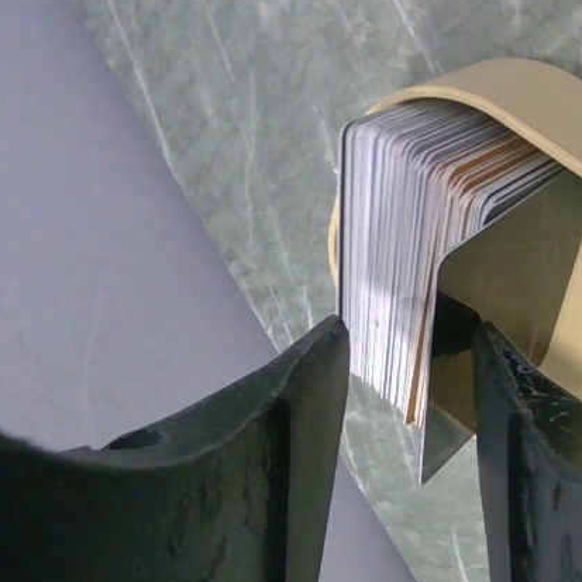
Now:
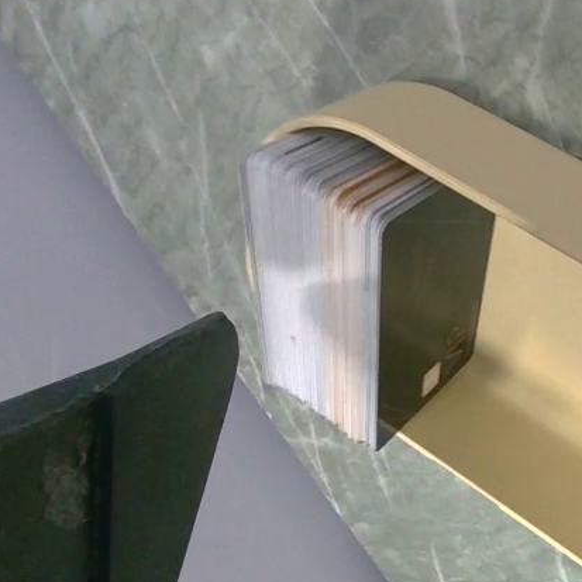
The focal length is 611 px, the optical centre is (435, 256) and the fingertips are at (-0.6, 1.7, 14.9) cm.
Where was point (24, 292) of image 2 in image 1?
[73, 243]
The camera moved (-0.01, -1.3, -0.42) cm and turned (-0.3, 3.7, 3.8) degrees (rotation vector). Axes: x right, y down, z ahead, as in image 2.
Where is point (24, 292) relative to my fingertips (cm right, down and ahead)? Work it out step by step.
In image 1: (73, 243)
Lens distortion: small
Without the rotation = (73, 243) rotated by (0.3, -3.7, -3.8) degrees = (17, 266)
Shift in y = 266 - 292 = -26 px
Pixels from centre = 266 - 256 = 10 px
Depth = (focal length * move down - pixels from centre * move ahead) / shift = (611 * (-1.3) - 10 * (-0.42)) / (-26) = (-794.3 - (-4.2)) / (-26) = -790.1 / (-26) = 30.4 cm
Right of the camera: about -20.7 cm
Down from the camera: about 1.8 cm
From the fingertips = (right, down, depth) - fingertips = (-20.7, 1.8, 30.4) - (-0.6, 1.7, 14.9) = (-20.1, 0.1, 15.5) cm
Between the fingers? no
